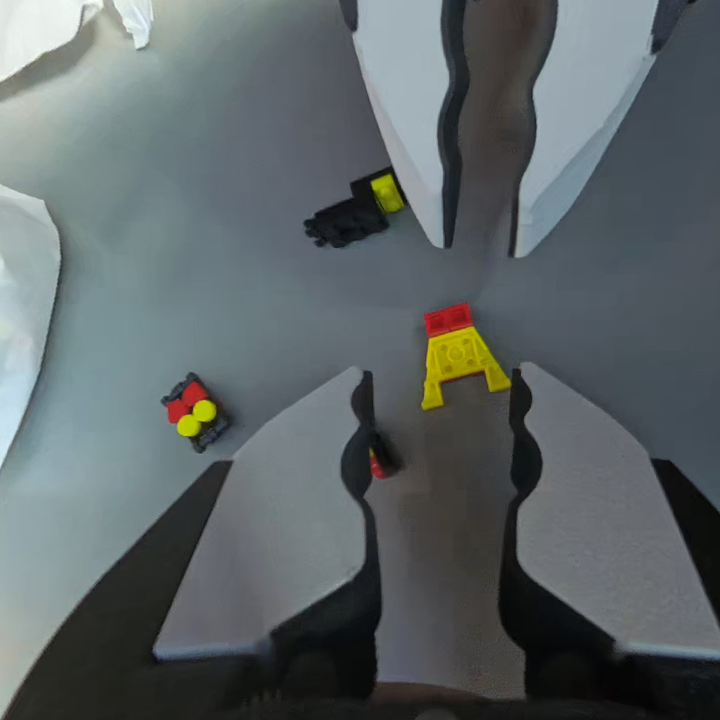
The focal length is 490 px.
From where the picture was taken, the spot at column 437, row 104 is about 0.13 meters away.
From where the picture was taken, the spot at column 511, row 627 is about 0.07 meters away.
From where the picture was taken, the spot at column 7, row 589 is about 0.21 meters away.
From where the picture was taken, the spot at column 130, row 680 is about 0.06 meters away.
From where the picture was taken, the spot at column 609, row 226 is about 0.17 meters away.
